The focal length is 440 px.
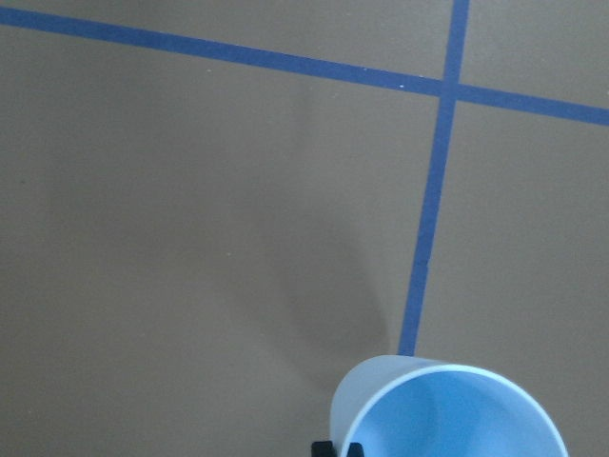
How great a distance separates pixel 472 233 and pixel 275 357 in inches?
5.43

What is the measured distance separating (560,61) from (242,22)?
191 mm

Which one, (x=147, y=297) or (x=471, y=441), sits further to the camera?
(x=147, y=297)

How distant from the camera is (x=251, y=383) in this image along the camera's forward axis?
258 millimetres

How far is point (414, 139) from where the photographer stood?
261 millimetres

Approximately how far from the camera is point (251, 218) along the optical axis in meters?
0.26

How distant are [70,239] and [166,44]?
0.407 ft

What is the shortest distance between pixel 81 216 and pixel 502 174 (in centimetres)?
24.7

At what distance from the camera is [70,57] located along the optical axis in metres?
0.25

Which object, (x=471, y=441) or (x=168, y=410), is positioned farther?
(x=168, y=410)

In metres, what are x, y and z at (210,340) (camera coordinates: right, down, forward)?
(-0.054, 0.064, 0.256)

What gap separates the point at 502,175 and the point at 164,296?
0.695 feet

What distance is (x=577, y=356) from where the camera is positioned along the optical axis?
26.8 centimetres

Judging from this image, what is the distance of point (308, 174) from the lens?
25.8cm

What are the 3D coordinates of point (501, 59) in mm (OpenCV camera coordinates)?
(118, -102, 263)

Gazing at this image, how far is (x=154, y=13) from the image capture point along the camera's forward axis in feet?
0.83

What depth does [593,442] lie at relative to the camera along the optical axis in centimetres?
27.0

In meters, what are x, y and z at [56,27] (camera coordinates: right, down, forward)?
(-0.141, -0.115, 0.250)

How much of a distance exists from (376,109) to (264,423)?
196 mm

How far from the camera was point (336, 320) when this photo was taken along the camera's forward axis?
0.26 meters

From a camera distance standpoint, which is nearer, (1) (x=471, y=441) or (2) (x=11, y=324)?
(1) (x=471, y=441)
